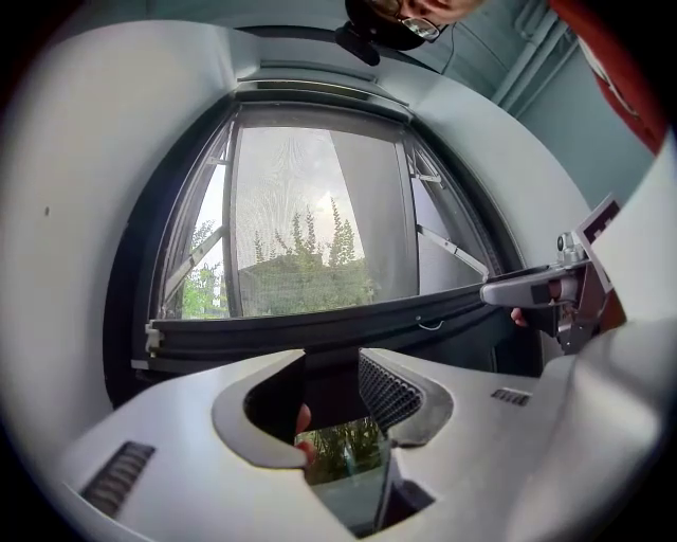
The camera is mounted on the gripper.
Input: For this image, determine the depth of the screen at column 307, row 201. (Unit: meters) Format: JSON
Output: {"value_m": 0.509}
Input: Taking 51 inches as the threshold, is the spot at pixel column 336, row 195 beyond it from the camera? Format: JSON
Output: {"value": false}
